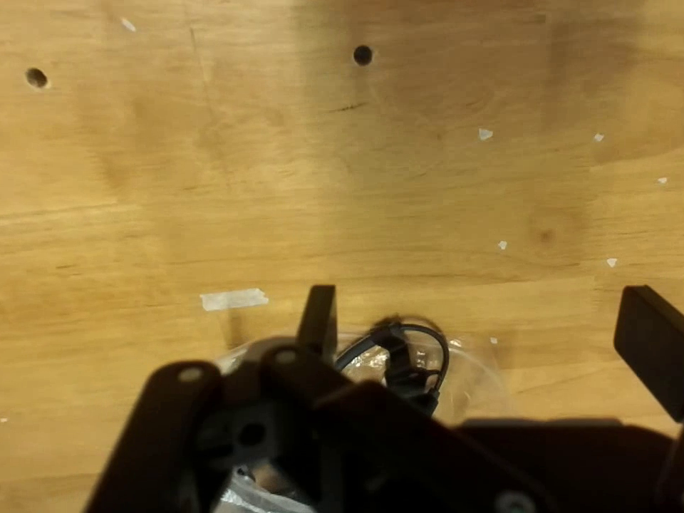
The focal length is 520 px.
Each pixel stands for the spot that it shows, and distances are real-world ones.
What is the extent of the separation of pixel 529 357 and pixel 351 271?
14.5cm

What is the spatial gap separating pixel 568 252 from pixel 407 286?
10.3 cm

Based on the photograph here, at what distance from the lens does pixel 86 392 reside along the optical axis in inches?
15.25

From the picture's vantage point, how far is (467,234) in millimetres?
312

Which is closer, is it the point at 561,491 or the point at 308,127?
the point at 561,491

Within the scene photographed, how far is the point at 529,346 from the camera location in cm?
35.5

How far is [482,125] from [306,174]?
0.330 ft

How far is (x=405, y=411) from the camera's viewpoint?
89 mm

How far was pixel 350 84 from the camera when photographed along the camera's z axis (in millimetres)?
270

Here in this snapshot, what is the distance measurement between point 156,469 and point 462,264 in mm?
262

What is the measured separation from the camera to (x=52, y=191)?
0.31 metres

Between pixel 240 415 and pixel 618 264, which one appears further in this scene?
pixel 618 264

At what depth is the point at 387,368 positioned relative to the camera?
0.36 m

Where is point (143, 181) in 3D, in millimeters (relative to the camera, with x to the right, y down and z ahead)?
(-110, -42, 303)

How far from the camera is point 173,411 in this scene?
98mm

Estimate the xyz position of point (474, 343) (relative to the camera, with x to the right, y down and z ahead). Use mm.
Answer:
(92, 60, 355)

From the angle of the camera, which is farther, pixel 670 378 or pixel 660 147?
pixel 660 147

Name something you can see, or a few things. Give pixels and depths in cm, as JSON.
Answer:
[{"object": "bag", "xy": [482, 389], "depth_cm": 37.7}]
